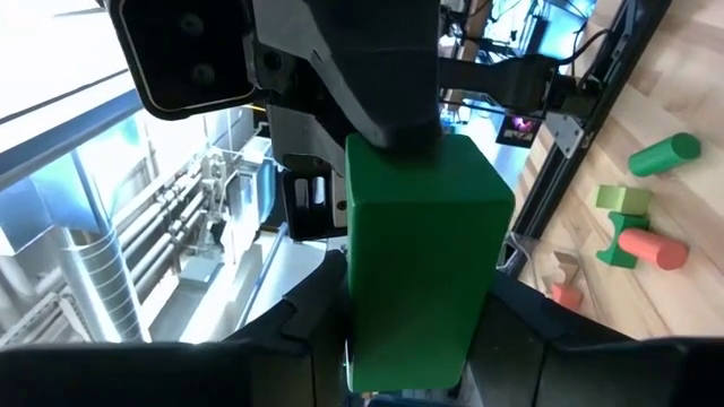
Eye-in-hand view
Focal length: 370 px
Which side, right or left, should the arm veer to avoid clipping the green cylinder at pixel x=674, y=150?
Left
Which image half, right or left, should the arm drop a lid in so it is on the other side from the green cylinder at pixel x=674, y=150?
Left
